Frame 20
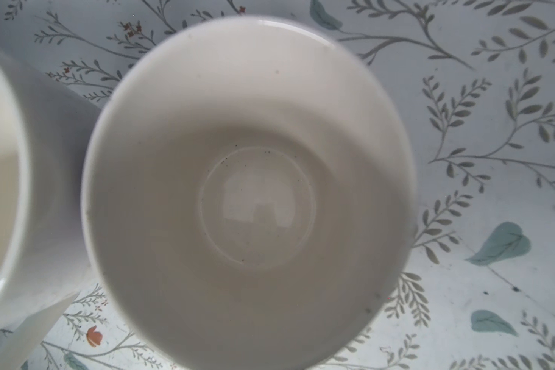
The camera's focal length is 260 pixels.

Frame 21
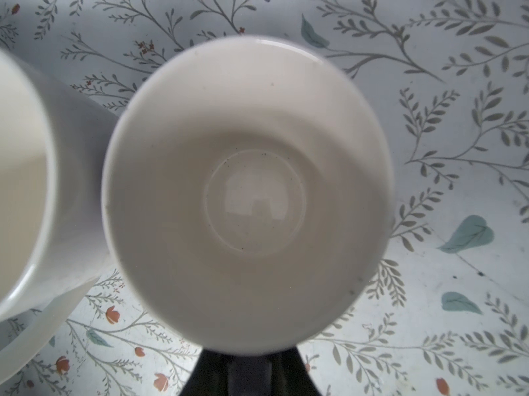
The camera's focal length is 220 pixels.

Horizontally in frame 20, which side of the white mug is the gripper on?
right
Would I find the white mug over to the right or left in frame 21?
left
